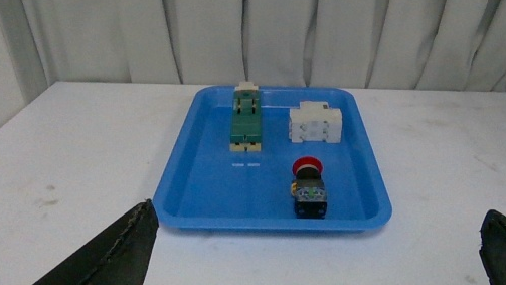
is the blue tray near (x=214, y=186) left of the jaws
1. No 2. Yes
2
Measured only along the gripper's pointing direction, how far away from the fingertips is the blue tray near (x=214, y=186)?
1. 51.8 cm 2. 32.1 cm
2
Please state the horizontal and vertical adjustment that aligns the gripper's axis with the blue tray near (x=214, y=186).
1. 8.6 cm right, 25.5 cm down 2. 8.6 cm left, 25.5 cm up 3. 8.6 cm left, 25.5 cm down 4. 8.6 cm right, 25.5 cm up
3
